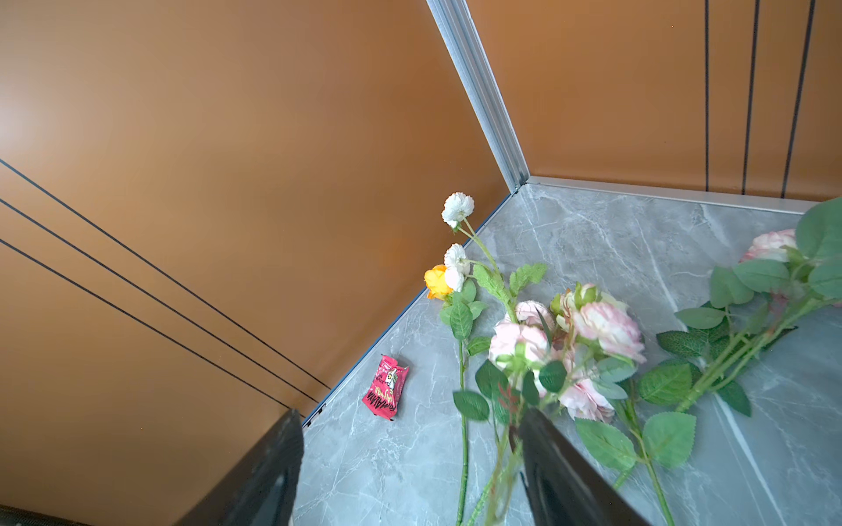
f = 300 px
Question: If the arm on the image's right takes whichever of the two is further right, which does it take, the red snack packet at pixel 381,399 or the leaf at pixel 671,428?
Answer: the leaf

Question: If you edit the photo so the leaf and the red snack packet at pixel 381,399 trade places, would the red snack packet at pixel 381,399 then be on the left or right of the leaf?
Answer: right

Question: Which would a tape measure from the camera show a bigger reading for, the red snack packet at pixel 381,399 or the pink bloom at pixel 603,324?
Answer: the red snack packet

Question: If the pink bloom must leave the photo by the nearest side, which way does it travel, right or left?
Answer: right

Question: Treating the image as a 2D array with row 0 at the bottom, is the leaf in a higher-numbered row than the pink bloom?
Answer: no

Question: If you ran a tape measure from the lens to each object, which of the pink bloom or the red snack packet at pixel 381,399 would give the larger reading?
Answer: the red snack packet

